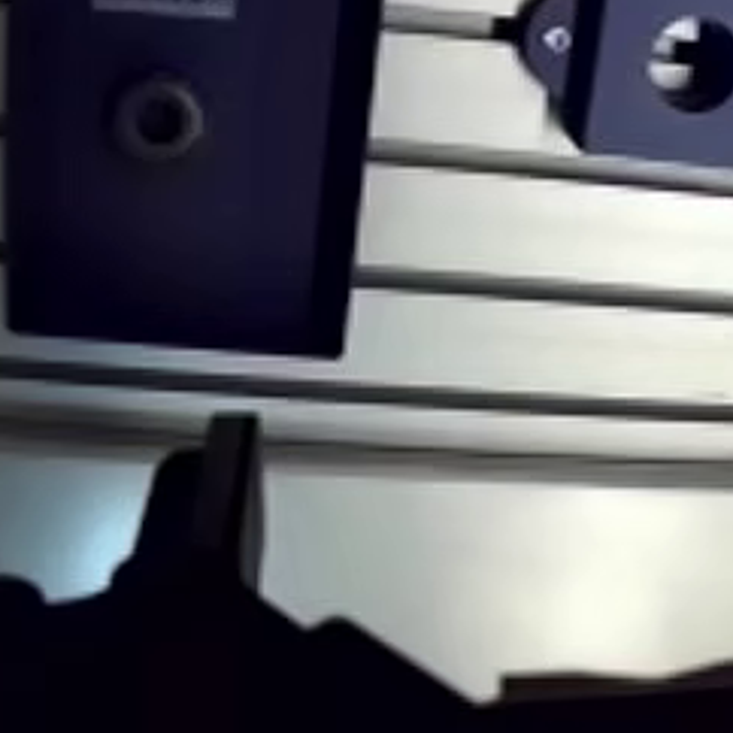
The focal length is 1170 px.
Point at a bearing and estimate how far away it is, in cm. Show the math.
Pixel: (162, 116)
Edges: (113, 118), (204, 118)
Size in pixels = 204 - 113 = 91 px
Real size ~ 3.2 cm
Distance = focal length * real size / size in pixels = 1170 * 3.2 / 91 = 41.1 cm
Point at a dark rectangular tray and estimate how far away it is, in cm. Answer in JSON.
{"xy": [189, 252], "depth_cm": 43.1}
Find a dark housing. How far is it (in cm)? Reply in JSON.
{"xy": [616, 65], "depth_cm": 39.0}
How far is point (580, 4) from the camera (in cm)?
39.3
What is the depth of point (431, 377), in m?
0.464
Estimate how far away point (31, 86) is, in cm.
39.7
